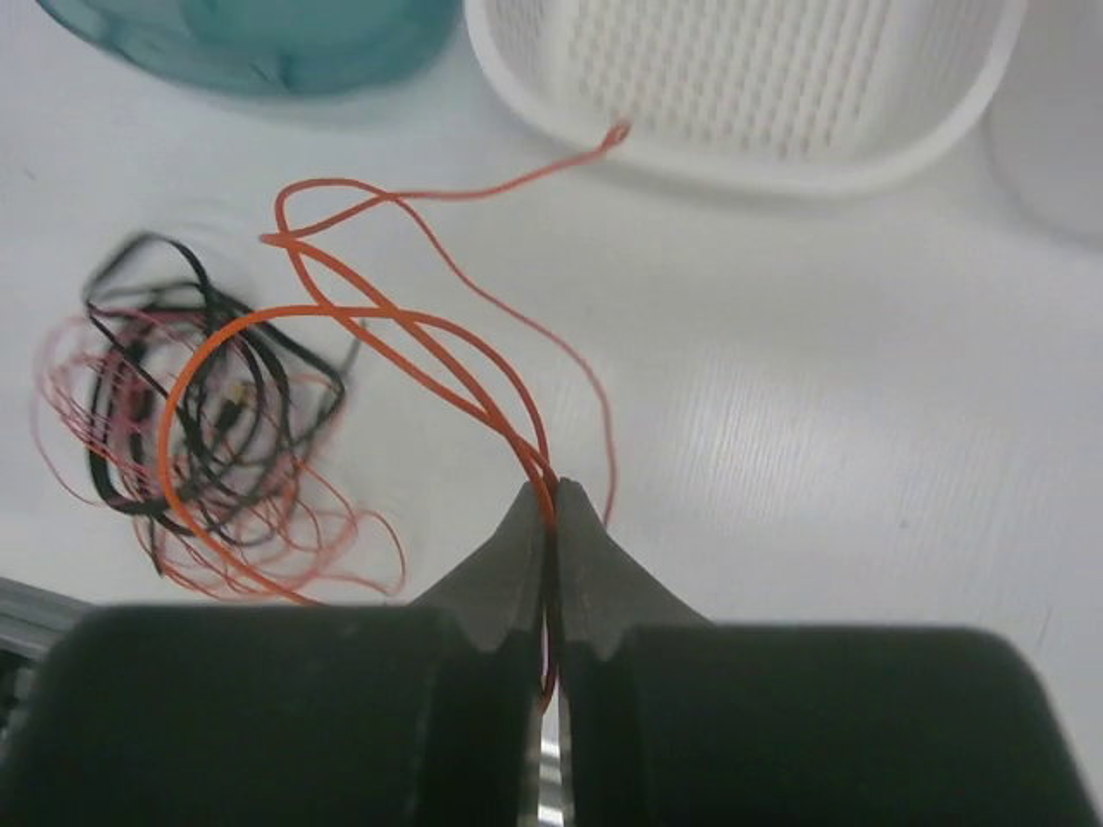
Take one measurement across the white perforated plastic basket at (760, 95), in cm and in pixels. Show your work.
Real size: about 21.1 cm
Opposite edges: (504, 98), (990, 98)
Size in the image = 990 - 504 = 486 px
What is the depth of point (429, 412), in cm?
41.0
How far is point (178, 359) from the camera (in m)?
0.431
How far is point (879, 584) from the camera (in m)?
0.378
